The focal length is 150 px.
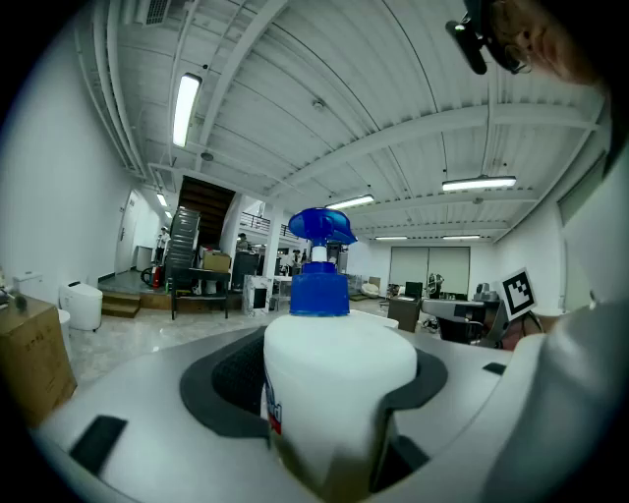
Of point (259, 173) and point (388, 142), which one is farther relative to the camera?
point (259, 173)

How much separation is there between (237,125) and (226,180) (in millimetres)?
1800

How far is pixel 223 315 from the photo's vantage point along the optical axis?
2493 millimetres

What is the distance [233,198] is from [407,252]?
6934mm

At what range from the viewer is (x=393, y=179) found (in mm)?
2490

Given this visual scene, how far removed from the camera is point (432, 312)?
8.35 inches

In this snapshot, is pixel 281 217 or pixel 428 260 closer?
pixel 281 217

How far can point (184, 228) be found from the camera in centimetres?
242.6

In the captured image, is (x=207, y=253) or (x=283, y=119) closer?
(x=283, y=119)

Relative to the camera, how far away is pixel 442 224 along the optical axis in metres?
3.909

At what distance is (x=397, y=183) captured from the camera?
8.469ft

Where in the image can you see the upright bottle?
(334, 373)

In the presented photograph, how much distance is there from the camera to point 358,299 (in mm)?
5924

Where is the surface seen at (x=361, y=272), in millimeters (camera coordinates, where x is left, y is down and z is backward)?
(-2051, 985, -6932)

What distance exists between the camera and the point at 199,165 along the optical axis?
2.133 meters

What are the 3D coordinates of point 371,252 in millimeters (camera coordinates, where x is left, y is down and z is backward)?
(-2526, 41, -6773)

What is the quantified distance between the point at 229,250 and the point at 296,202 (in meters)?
2.216

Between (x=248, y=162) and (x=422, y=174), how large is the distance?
10.443 ft
